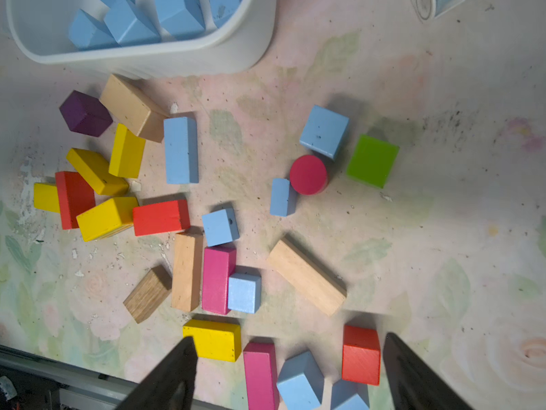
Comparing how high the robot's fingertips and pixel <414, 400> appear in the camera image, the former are higher.
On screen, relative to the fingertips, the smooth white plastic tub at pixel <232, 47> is higher.
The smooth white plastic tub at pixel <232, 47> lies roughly 7 in from the fingertips.
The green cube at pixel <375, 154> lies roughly 5 in from the fingertips.
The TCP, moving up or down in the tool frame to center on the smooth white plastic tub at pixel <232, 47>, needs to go 4 in up.
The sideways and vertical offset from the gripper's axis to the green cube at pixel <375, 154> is 3 in right and 2 in up.
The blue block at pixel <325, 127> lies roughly 6 in from the fingertips.
